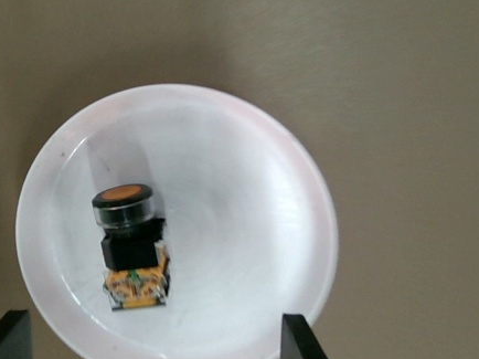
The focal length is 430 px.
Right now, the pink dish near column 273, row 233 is 108 millimetres from the gripper tips.
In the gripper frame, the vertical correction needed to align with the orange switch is 7 millimetres up.
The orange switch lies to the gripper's left.
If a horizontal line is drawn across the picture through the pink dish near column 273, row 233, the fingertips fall below it.
